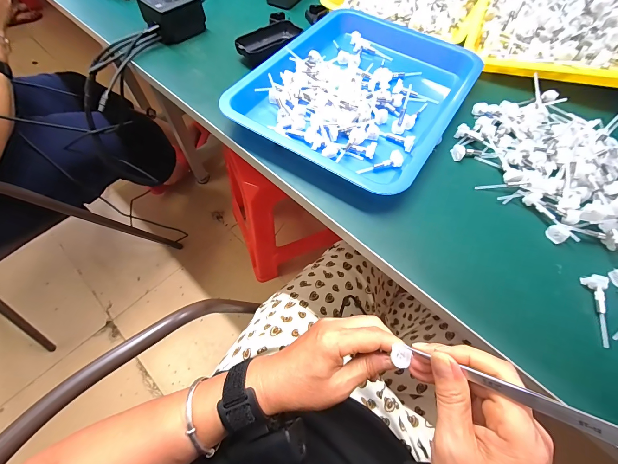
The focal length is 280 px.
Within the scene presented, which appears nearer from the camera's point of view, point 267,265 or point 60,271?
point 267,265

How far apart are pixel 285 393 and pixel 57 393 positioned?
264mm

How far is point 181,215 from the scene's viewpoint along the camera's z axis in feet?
3.861

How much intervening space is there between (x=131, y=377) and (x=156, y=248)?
1.486 ft

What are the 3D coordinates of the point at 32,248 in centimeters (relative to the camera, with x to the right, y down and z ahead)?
(-107.1, 6.4, 108.8)

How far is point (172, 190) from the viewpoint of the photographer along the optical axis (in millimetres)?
1233

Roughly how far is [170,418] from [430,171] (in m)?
0.379

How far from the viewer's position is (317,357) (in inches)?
9.28

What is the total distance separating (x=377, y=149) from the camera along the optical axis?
0.362 meters

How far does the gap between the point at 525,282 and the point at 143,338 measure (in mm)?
449

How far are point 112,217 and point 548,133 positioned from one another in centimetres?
141.7

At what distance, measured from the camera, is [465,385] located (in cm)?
19.3

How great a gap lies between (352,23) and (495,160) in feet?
1.076

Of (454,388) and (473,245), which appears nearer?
(454,388)

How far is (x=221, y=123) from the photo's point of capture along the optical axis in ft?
1.268

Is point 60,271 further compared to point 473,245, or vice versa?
point 60,271

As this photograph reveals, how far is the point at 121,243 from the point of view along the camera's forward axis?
116.6 cm

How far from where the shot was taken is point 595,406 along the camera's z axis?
0.231 metres

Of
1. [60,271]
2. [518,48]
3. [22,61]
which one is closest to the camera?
[518,48]

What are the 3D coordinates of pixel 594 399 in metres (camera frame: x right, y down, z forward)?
(0.239, 0.140, 0.235)

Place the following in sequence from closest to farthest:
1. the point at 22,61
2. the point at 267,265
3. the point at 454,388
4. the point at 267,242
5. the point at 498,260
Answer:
the point at 454,388 < the point at 498,260 < the point at 267,242 < the point at 267,265 < the point at 22,61

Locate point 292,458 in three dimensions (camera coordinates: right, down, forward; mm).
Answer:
(-14, 198, 246)

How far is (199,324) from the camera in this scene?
0.954m
